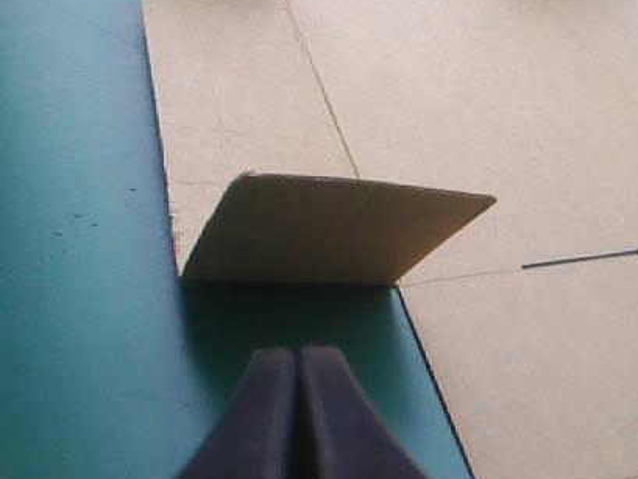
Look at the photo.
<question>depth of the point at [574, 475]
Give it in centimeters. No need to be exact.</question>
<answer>Around 27 cm.</answer>
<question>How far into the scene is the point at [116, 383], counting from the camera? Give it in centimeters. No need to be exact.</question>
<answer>Around 29 cm.</answer>
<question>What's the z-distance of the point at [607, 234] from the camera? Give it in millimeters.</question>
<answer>Around 355 mm.</answer>
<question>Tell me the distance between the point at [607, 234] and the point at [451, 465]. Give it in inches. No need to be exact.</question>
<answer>Around 6 in.</answer>
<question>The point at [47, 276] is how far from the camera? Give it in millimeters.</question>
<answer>Around 324 mm.</answer>
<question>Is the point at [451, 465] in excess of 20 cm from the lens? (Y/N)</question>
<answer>Y.</answer>
